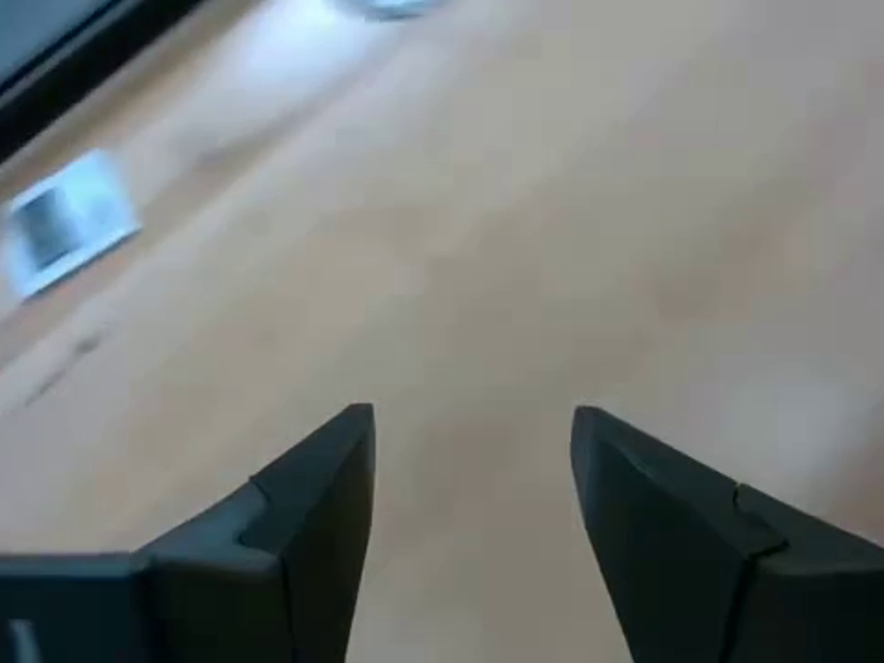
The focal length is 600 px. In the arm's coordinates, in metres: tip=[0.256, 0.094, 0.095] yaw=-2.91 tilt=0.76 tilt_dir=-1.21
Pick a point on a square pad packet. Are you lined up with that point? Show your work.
Square pad packet: at (69, 216)
Where the gripper would land if lowered vertically: (496, 509)
Gap right in the image ≈ -0.183 m
Gap up in the image ≈ 0.129 m
Image right, in the arm's axes = (cos(yaw), sin(yaw)) = (cos(-2.91), sin(-2.91)) = (-0.973, -0.230)
Image up, in the arm's axes = (-sin(yaw), cos(yaw)) = (0.230, -0.973)
Move = gap right · image right + gap up · image up = -0.183 · (-0.973, -0.230) + 0.129 · (0.230, -0.973) = (0.208, -0.083) m
New position = tip + move = (0.256, 0.094) + (0.208, -0.083) = (0.464, 0.011) m
Length of the move = √(0.208² + (-0.083)²) = 0.224 m
Lined up (within 0.02 m)? 0.224 ≥ 0.02, so no
